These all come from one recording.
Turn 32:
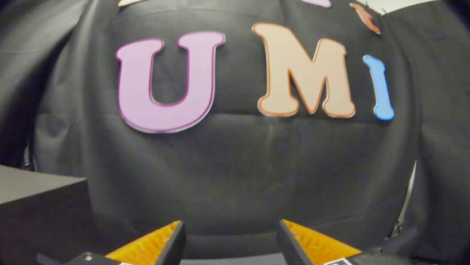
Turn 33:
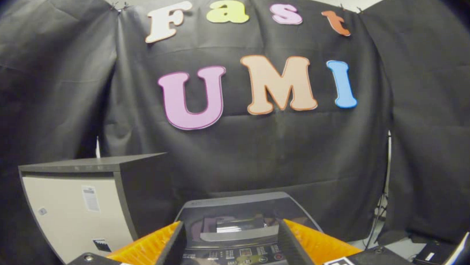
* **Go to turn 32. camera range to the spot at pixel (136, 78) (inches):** 15.8
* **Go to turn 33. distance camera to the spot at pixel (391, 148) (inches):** 27.8
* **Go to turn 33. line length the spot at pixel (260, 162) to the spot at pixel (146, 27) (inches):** 37.8
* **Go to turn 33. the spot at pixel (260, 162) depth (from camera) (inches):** 28.9
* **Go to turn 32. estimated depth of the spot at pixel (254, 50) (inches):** 17.3
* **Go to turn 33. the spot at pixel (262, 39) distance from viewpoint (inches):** 30.5
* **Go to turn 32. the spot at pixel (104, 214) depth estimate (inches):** 14.6
